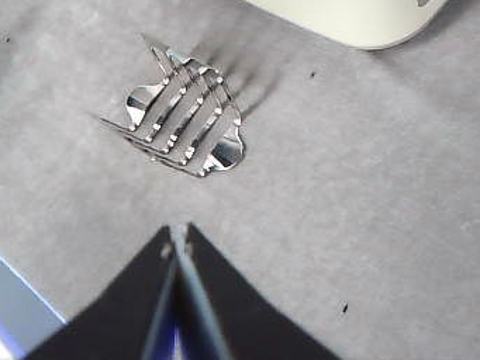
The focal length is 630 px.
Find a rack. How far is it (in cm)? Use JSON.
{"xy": [185, 114], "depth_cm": 49.6}
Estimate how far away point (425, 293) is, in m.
0.382
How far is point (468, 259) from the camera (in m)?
0.380
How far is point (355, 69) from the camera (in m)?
0.453
